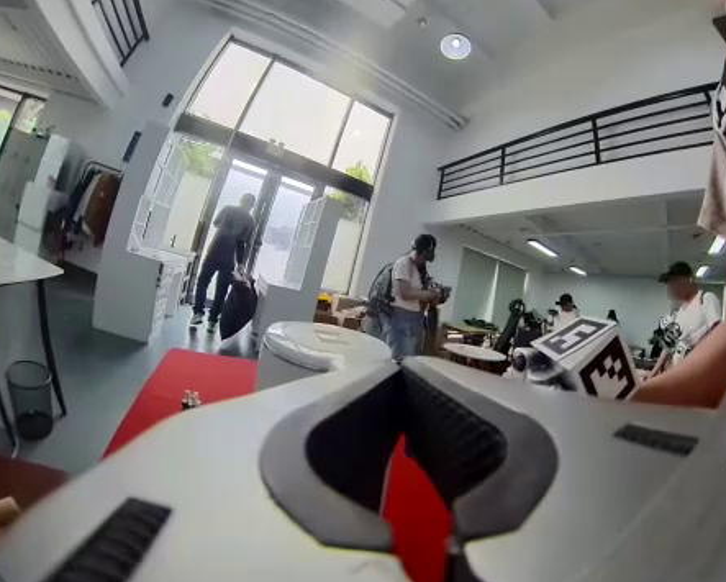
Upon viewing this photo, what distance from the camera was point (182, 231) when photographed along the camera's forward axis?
9.308 ft

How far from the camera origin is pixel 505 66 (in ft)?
8.71

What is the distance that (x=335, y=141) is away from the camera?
11.080ft

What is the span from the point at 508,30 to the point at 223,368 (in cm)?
498.2

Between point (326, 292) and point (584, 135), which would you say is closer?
point (584, 135)

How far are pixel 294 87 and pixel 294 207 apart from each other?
1.94 metres

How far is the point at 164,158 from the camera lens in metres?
1.71

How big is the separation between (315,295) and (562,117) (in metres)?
3.73

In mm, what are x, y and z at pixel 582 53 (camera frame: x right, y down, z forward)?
(2873, -2992, 1522)

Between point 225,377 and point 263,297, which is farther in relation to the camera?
point 263,297

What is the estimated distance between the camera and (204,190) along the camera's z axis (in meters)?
2.89

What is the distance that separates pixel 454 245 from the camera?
4444 millimetres

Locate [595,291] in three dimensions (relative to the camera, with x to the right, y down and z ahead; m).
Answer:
(5.261, 0.245, 4.306)

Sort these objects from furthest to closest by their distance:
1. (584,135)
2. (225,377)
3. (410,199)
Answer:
(410,199) > (584,135) > (225,377)

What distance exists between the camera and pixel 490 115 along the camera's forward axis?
9.984ft

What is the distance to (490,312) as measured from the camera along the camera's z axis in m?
5.24

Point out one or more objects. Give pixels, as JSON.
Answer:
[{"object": "kettle", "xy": [322, 348]}]

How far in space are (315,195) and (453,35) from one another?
3158 millimetres
